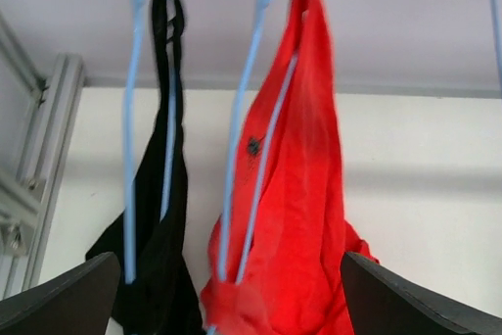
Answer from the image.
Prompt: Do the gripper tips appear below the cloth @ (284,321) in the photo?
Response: No.

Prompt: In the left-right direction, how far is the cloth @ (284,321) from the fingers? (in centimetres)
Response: About 7.0 centimetres to the right, I think.

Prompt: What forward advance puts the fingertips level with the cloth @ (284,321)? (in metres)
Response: Close to 0.133 metres.

